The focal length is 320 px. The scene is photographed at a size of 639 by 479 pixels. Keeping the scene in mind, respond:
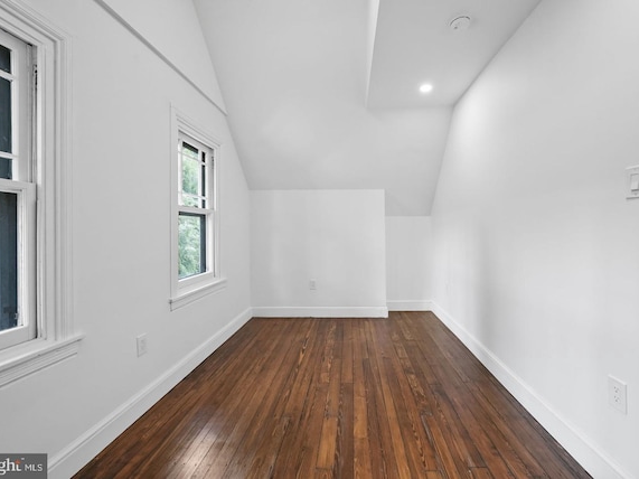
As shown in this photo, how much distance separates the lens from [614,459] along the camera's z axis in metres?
1.33

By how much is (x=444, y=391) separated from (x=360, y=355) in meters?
0.83

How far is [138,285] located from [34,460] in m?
0.90

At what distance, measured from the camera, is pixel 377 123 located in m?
3.47

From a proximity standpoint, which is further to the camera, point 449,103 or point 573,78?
point 449,103

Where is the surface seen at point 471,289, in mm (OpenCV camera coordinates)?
(1393, 454, 2916)

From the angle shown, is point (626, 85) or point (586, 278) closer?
point (626, 85)

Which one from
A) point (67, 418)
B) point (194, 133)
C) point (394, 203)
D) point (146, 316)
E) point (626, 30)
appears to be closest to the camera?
point (626, 30)

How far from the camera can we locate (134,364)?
6.37 ft

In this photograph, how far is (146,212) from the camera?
208cm

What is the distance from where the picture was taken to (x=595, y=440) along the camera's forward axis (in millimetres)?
1425

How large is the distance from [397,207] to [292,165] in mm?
1528

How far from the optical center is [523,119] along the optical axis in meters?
1.98

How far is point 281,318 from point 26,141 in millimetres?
3149

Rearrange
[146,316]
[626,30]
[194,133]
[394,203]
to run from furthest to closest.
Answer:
[394,203]
[194,133]
[146,316]
[626,30]

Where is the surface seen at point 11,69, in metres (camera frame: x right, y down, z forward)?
(-1.27, -0.70, 1.37)

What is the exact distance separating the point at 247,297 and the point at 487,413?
2905 mm

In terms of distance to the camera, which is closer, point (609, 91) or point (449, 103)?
point (609, 91)

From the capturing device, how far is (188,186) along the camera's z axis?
2.85 metres

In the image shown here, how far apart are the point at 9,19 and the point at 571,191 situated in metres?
2.57

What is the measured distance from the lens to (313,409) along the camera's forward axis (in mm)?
2001

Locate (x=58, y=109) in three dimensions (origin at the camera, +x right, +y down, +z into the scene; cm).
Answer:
(-115, -58, 147)

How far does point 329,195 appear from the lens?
13.7 feet
